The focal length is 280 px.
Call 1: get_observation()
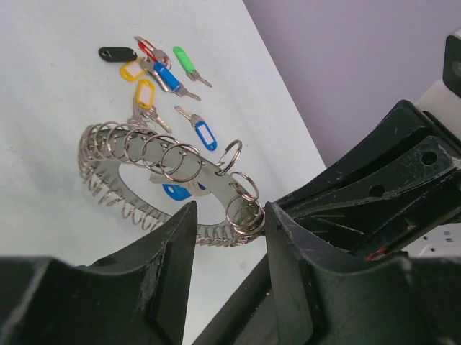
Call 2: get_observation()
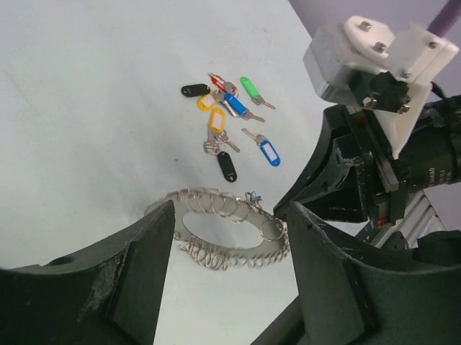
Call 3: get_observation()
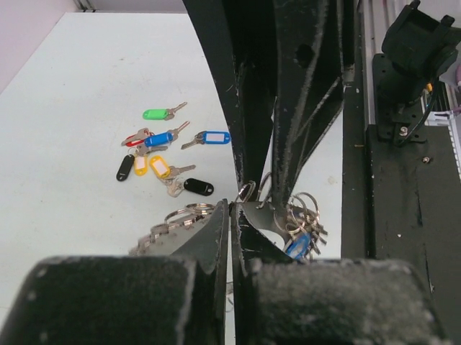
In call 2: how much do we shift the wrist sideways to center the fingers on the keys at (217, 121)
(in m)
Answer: Maybe 0.022 m to the left.
